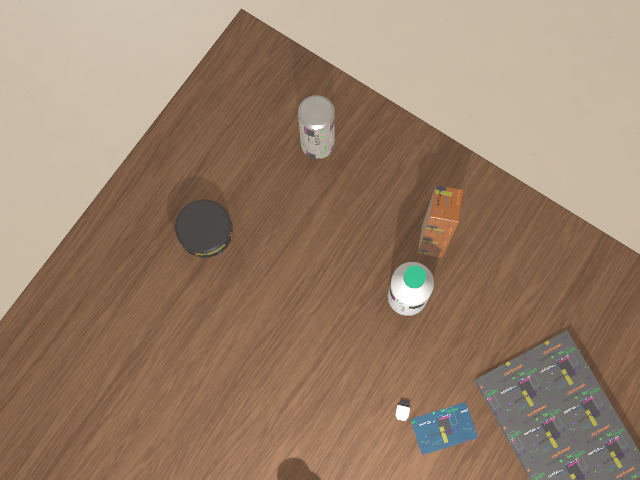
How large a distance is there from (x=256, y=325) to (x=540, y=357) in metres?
0.422

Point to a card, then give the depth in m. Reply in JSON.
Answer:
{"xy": [444, 428], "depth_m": 1.372}

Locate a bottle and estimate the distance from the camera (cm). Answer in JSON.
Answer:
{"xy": [410, 288], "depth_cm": 130.5}

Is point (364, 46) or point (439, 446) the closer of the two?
point (439, 446)

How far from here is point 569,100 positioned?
2198mm

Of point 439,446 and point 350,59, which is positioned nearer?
point 439,446

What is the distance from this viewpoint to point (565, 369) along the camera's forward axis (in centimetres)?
138.0

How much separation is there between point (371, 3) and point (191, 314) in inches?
44.60

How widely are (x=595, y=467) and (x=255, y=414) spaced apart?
1.617ft

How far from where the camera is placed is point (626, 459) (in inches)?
52.98

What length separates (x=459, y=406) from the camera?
1380 millimetres

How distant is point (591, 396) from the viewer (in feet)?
4.492

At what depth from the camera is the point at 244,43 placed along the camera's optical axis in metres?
1.536

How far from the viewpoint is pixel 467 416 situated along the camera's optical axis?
1376 millimetres

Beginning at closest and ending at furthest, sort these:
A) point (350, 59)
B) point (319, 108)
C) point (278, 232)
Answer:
point (319, 108) < point (278, 232) < point (350, 59)

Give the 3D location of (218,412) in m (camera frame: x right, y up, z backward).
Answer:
(-0.149, -0.253, -1.383)

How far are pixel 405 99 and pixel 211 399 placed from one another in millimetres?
1054

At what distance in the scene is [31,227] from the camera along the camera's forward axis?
213.7 cm

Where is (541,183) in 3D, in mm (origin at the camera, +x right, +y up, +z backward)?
(504, 129, -2147)
